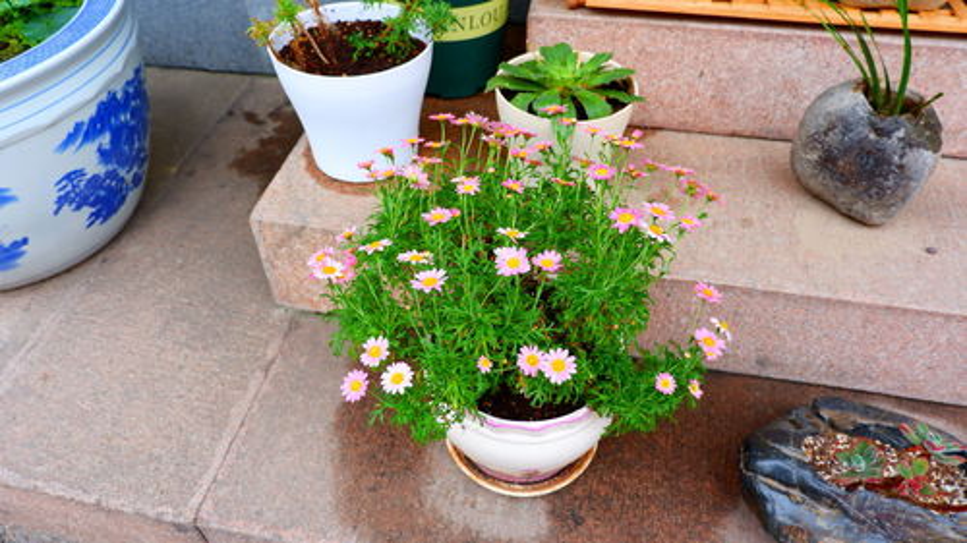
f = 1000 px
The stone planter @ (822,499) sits 38.4 inches from the camera.
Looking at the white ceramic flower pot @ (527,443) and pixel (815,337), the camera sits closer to the white ceramic flower pot @ (527,443).
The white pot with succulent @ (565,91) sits 44.4 inches from the camera.
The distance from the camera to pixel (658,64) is 49.8 inches.
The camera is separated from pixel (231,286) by 50.7 inches.
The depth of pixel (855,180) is 43.7 inches.
